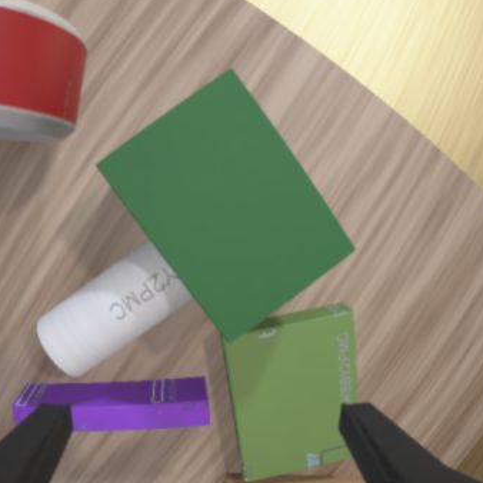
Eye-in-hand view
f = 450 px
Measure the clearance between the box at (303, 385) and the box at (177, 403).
Approximately 0.9 cm.
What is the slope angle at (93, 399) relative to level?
Approximately 89°.
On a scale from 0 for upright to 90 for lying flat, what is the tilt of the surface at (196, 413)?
Approximately 90°.
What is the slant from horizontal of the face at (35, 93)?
Approximately 60°.
